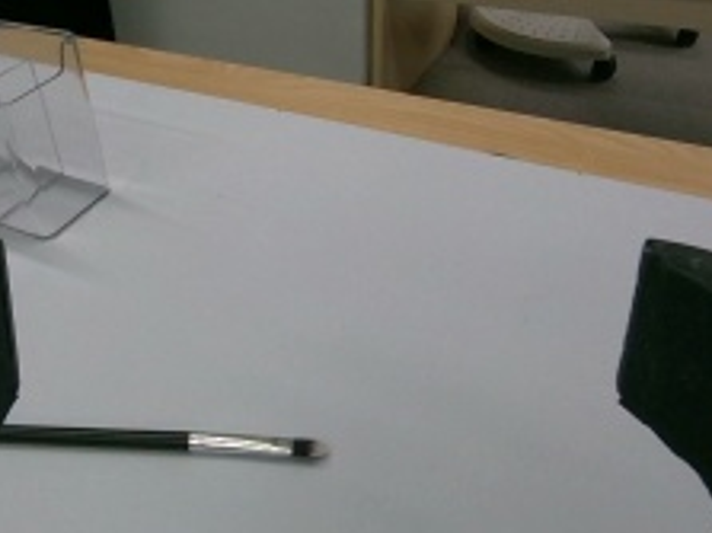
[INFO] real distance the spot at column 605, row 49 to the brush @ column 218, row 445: 179cm
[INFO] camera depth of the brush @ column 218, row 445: 27cm
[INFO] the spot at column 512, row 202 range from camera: 40cm
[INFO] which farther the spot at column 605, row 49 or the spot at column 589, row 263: the spot at column 605, row 49
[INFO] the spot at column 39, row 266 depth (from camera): 35cm
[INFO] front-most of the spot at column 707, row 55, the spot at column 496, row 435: the spot at column 496, row 435
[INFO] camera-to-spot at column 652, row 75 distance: 190cm
